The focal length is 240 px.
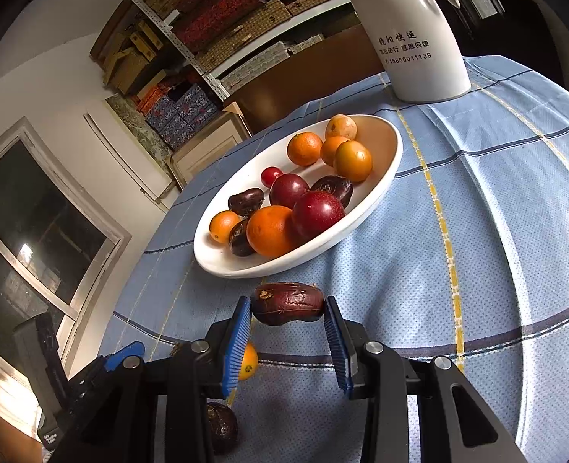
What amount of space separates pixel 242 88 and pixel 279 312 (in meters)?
1.237

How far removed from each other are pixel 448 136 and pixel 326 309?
222 mm

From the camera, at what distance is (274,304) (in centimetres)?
11.7

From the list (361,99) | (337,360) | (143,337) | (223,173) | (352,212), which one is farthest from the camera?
(223,173)

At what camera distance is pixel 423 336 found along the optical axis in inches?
4.06

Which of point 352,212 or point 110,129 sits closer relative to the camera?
point 352,212

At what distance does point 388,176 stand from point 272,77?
1.105 m

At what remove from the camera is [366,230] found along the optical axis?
0.181m

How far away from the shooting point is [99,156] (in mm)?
1052

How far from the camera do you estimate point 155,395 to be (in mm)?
59

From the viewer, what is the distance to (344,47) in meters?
0.794

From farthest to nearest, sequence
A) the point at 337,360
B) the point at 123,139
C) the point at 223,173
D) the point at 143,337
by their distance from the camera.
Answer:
the point at 123,139, the point at 223,173, the point at 143,337, the point at 337,360

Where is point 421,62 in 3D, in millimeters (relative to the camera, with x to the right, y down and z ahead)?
(184, -233, 217)

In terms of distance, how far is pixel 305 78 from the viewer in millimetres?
945

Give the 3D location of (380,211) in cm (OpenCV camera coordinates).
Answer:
(8.0, -1.8, 18.6)

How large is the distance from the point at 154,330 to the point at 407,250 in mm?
315

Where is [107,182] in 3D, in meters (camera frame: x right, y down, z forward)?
(-1.055, -0.308, 1.093)

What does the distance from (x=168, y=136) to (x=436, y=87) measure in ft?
5.315

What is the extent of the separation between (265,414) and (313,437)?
0.039 m

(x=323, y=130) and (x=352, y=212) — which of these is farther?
(x=323, y=130)

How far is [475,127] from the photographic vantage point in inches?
6.93

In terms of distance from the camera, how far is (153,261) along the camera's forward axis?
1.430 ft
